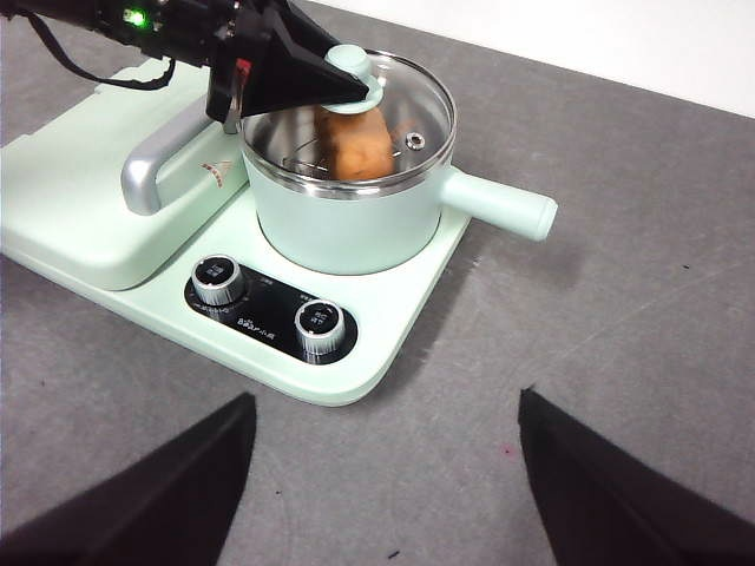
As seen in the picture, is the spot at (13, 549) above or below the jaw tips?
below
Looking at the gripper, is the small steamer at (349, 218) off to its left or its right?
left
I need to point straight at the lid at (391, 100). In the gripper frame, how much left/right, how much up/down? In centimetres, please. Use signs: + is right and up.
[0.3, 5.4]
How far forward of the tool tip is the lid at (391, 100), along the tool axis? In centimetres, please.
32.1
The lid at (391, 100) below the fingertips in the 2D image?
no
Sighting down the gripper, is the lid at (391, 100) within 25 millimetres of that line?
no
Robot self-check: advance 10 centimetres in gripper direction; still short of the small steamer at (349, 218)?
yes
